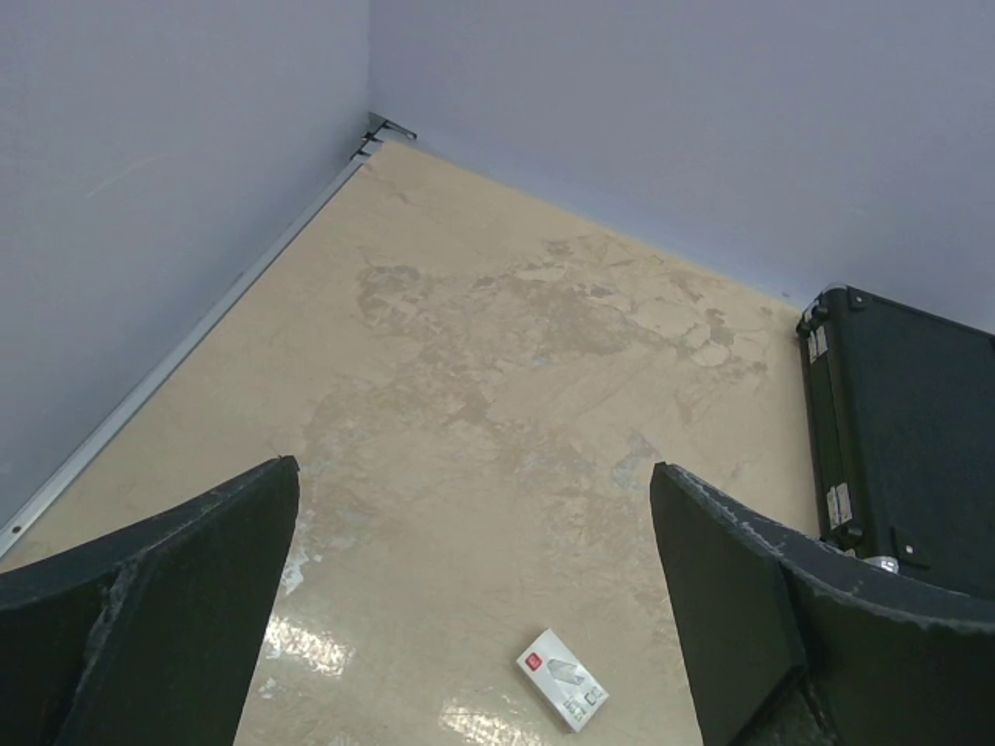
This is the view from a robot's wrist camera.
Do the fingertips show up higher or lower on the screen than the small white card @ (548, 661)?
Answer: Higher.
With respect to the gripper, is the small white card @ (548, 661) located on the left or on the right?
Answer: Right.
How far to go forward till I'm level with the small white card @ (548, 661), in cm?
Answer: 3.6 cm.
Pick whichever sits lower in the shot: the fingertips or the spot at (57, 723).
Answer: The spot at (57, 723).
